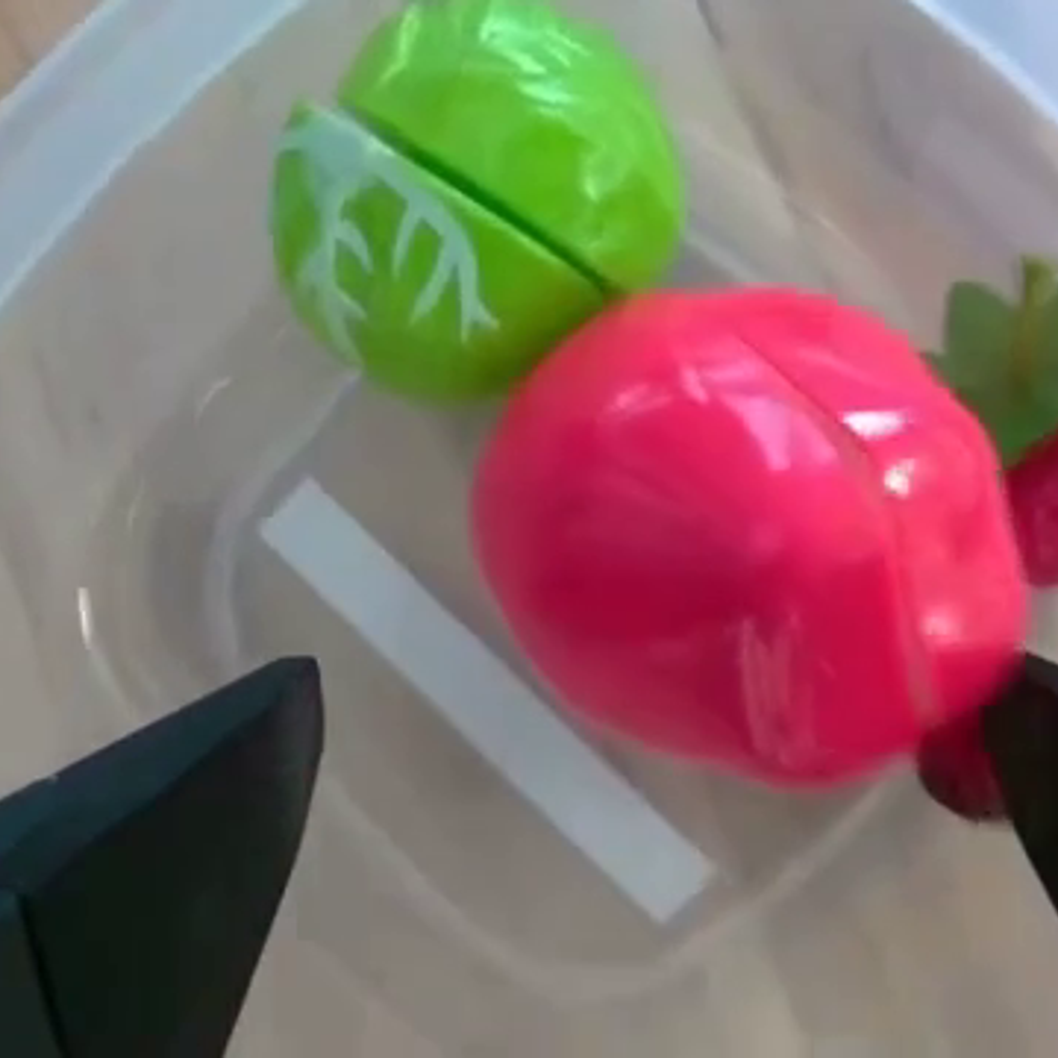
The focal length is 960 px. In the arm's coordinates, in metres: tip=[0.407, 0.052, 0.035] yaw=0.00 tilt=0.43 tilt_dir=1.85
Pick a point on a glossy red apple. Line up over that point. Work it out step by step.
Glossy red apple: pixel (747, 556)
Going straight down, the gripper lands at: (669, 695)
Gap right in the picture ≈ 0.008 m
Gap up in the picture ≈ 0.015 m
Picture right, in the arm's axes = (cos(yaw), sin(yaw)) = (cos(0.00), sin(0.00)) = (1.000, 0.000)
Picture up, in the arm's axes = (-sin(yaw), cos(yaw)) = (0.000, 1.000)
Move = gap right × picture right + gap up × picture up = 0.008 × (1.000, 0.000) + 0.015 × (0.000, 1.000) = (0.008, 0.015) m
Goal = tip + move = (0.407, 0.052) + (0.008, 0.015) = (0.415, 0.067) m
Distance to move = √(0.008² + 0.015²) = 0.017 m
Lined up already (within 0.02 m)? 0.017 < 0.02, so yes
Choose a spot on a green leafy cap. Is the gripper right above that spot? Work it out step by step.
Green leafy cap: pixel (1035, 365)
Going straight down, the gripper lands at: (669, 695)
Gap right in the picture ≈ 0.049 m
Gap up in the picture ≈ 0.043 m
Picture right, in the arm's axes = (cos(yaw), sin(yaw)) = (cos(0.00), sin(0.00)) = (1.000, 0.000)
Picture up, in the arm's axes = (-sin(yaw), cos(yaw)) = (0.000, 1.000)
Move = gap right × picture right + gap up × picture up = 0.049 × (1.000, 0.000) + 0.043 × (0.000, 1.000) = (0.049, 0.043) m
Goal = tip + move = (0.407, 0.052) + (0.049, 0.043) = (0.456, 0.095) m
Distance to move = √(0.049² + 0.043²) = 0.065 m
Lined up (within 0.02 m)? 0.065 ≥ 0.02, so no
